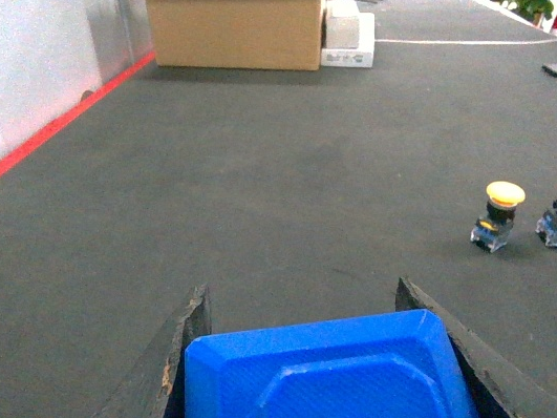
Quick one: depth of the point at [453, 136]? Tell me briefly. The depth is 79.9 centimeters.
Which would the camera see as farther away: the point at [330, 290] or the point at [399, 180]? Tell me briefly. The point at [399, 180] is farther.
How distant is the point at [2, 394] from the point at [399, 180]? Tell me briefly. Roughly 56.3 centimeters in a straight line.
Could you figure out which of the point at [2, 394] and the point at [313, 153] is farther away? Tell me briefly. The point at [313, 153] is the more distant one.
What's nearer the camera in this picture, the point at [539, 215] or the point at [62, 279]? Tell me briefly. The closer one is the point at [62, 279].
